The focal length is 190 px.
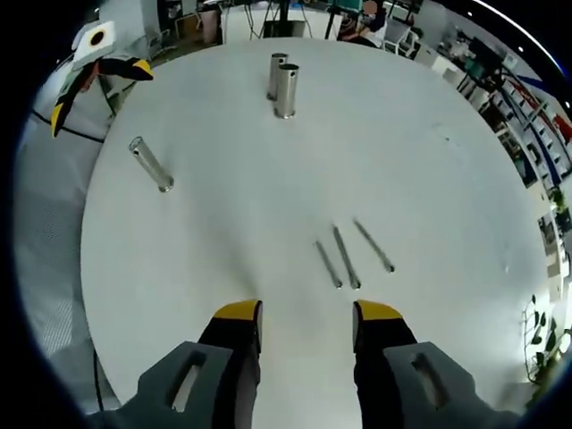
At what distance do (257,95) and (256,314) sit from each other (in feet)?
0.835

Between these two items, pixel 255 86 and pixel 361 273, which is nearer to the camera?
pixel 361 273

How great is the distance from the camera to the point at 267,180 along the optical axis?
16.5cm

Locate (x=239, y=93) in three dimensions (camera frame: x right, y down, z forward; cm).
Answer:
(-8.1, -17.6, 21.5)

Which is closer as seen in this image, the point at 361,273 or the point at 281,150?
the point at 361,273

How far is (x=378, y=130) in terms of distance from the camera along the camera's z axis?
212mm

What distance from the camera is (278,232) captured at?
14.8 centimetres

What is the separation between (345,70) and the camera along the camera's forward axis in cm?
28.3

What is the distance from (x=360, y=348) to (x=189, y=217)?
15.5 centimetres

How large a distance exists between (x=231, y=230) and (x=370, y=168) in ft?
0.484

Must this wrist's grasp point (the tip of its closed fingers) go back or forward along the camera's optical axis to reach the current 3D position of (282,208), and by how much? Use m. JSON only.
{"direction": "forward", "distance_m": 0.030}

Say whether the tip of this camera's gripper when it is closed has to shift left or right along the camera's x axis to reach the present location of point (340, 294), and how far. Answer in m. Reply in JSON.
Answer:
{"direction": "right", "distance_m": 0.028}

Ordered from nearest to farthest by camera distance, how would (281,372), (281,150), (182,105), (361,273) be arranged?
1. (281,372)
2. (361,273)
3. (281,150)
4. (182,105)

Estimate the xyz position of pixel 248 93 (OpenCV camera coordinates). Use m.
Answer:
(-0.068, -0.175, 0.216)

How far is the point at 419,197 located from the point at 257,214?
170 mm

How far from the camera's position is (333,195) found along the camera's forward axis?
16.6 centimetres

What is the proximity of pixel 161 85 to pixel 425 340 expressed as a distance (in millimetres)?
553

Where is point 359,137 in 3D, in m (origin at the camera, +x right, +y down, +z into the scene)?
(0.073, -0.096, 0.201)

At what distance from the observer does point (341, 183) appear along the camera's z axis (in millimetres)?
172

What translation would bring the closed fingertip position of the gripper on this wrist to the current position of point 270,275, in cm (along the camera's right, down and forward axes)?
(-2.4, -2.0, 0.9)

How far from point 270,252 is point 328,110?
191mm

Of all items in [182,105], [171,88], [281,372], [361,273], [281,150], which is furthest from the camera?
[171,88]

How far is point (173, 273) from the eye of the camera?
125 mm

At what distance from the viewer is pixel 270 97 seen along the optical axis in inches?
8.39

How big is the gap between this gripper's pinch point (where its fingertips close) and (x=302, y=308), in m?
0.004

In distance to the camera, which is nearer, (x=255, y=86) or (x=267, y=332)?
(x=267, y=332)

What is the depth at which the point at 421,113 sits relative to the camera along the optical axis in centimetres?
26.1
